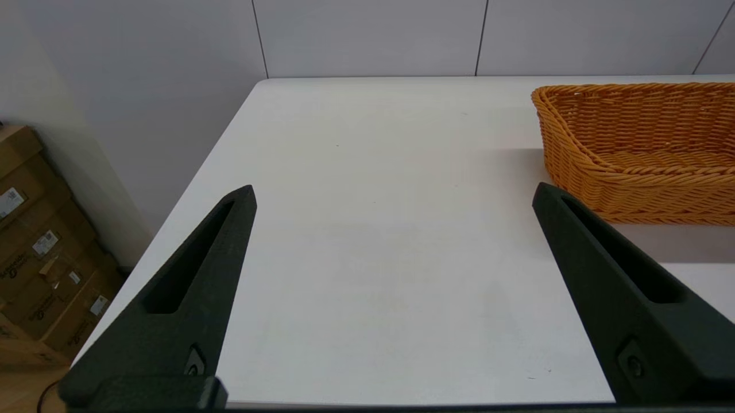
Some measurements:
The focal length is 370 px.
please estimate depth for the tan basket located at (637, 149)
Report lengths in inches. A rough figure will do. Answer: 20 inches.
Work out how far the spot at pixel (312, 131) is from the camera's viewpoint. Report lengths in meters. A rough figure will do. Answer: 0.55 meters.
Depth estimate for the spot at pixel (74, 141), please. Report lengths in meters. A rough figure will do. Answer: 0.79 meters.
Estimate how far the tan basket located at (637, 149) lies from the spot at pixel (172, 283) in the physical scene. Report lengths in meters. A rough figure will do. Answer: 0.59 meters.
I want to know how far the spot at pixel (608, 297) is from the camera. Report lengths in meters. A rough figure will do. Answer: 0.08 meters.
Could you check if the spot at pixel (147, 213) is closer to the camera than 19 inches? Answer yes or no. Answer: No.
